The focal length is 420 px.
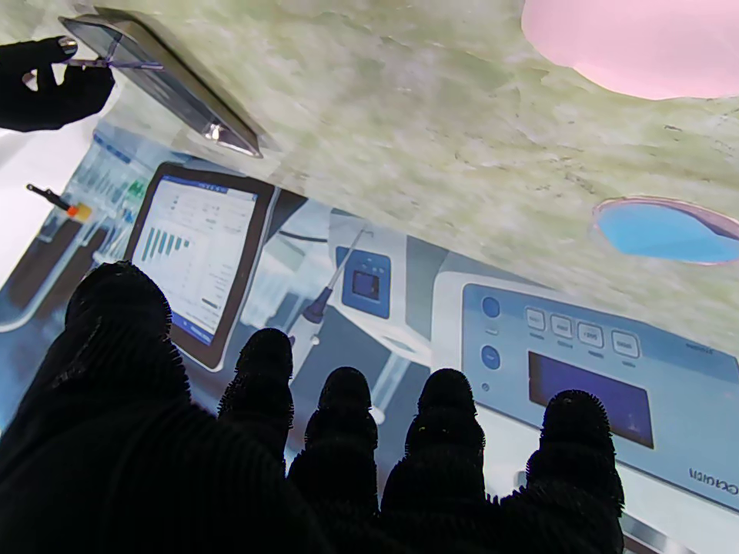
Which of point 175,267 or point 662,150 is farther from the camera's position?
point 175,267

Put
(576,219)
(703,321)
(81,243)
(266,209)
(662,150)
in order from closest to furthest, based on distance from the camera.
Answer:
(662,150) < (576,219) < (703,321) < (266,209) < (81,243)

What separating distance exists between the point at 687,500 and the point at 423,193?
1.465 feet

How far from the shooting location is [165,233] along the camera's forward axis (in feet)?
2.883

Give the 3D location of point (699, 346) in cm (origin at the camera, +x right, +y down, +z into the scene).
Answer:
(37.0, 7.9, 51.2)

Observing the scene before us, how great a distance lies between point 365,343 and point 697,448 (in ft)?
1.342

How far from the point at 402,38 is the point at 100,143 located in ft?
3.848

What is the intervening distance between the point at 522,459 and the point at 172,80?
572mm

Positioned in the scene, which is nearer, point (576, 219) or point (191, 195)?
point (576, 219)

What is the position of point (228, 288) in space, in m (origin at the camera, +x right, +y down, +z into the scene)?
(-0.269, 0.021, 0.774)

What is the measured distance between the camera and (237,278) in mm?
774

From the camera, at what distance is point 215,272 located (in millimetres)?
796

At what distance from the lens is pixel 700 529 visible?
47.6 cm

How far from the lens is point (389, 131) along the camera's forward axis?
303 millimetres

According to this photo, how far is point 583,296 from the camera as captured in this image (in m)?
0.439

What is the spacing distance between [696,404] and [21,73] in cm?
78.1

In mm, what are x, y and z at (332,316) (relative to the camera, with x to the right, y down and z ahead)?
(-63, 64, 682)

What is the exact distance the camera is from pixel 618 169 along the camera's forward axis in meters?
0.237

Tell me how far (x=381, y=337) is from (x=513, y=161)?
41.3 centimetres

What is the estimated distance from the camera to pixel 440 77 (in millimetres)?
229

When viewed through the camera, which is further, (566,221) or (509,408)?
(509,408)

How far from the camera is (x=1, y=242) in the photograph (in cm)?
138.0

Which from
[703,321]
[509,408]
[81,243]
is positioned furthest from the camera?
[81,243]
